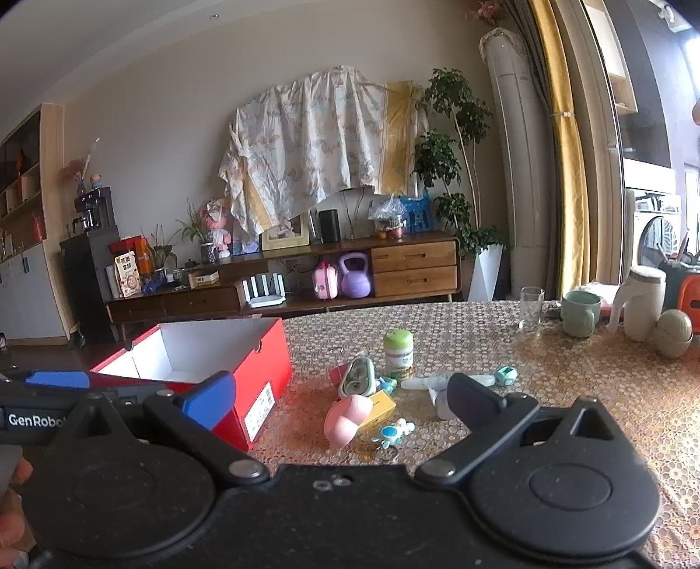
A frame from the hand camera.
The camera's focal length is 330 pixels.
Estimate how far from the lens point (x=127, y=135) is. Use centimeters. 169.9 centimeters.
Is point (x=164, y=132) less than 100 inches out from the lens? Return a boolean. True
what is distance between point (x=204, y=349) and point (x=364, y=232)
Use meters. 1.504 meters.
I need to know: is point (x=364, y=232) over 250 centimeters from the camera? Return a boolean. False
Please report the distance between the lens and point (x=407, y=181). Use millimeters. 1648 millimeters.
